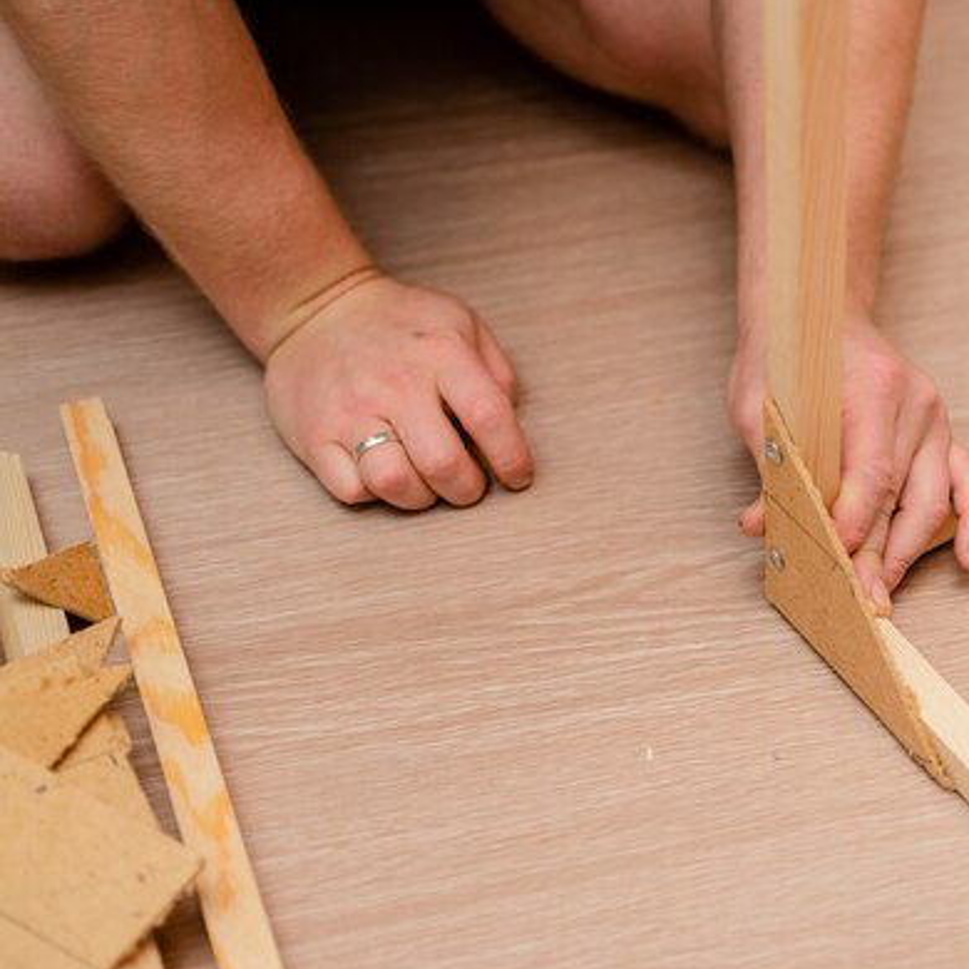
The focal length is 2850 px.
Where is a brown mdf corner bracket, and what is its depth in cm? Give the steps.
Location: (831, 595)
Edge pixels: (766, 406), (945, 783)
Apparent size = sqrt((945 - 766)^2 + (783 - 406)^2) = 417 px
True size ≈ 16.7 cm
Distance from the camera = focal length * true size / apparent size = 2850 * 16.7 / 417 = 114.1 cm
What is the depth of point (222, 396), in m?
1.291
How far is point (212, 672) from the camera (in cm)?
117.6
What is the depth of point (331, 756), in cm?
114.8
